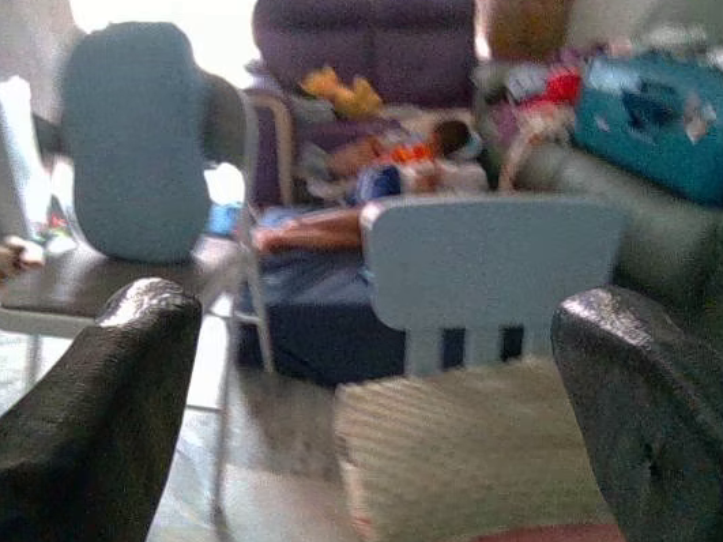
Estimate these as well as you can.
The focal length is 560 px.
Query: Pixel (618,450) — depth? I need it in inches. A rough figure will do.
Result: 3 in
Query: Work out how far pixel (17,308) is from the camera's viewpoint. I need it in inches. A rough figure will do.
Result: 34 in
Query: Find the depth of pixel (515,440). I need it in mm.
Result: 658 mm
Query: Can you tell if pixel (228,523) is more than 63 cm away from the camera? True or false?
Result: True
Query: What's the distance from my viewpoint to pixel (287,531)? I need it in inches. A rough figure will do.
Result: 39 in
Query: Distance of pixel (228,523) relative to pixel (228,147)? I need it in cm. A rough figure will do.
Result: 68 cm
